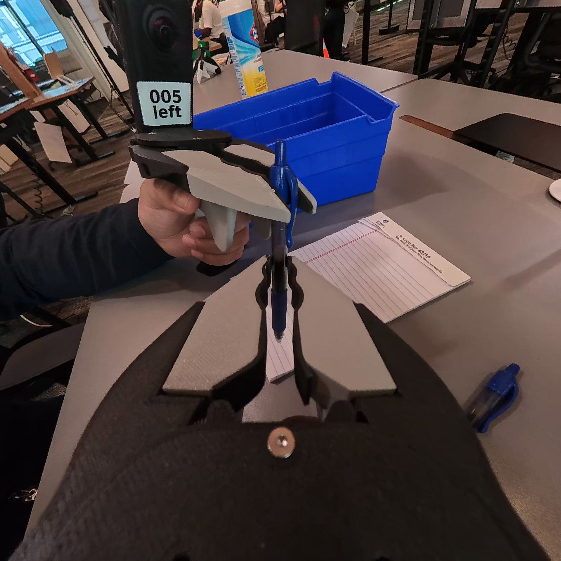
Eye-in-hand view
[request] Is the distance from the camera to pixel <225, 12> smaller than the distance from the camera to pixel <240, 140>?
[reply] No.
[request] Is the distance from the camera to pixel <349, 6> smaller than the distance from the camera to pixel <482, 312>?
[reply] No.
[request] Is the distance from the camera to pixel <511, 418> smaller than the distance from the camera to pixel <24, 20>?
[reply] Yes.
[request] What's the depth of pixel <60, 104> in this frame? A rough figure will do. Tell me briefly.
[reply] Roughly 286 centimeters.
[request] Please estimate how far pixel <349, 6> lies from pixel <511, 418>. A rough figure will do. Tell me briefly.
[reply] Roughly 559 centimeters.
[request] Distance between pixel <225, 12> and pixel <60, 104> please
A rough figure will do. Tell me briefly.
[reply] Around 371 centimeters.
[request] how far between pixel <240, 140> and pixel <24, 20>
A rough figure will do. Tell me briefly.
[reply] Straight line: 701 centimeters.
